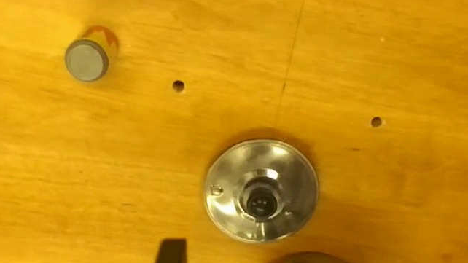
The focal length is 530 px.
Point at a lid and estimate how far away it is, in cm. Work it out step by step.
Location: (85, 56)
Opposite edges: (72, 75), (100, 46)
Size in the image = √((100 − 72)² + (75 − 46)²) = 40 px
Physical size ≈ 2.7 cm
Distance = focal length × physical size / size in the image = 530 × 2.7 / 40 = 35.8 cm
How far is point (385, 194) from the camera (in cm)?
45.8
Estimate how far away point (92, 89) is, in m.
0.416
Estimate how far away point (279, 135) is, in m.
0.434
